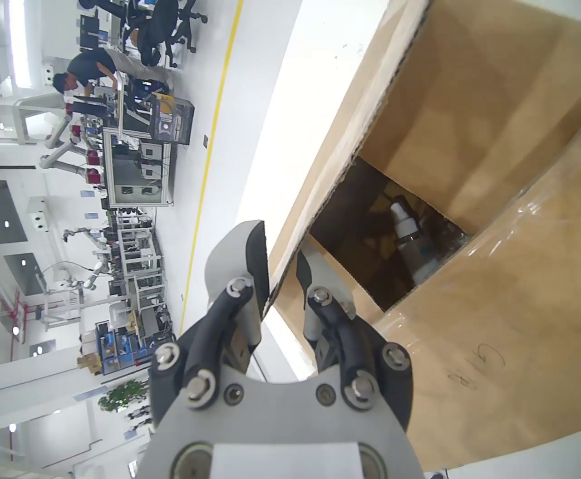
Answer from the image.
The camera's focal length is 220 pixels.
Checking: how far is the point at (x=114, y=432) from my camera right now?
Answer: Estimated at 14.2 ft.
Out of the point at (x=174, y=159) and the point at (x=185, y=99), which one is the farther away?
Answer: Looks like the point at (x=174, y=159).
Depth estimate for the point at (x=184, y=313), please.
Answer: Depth: 12.7 ft.
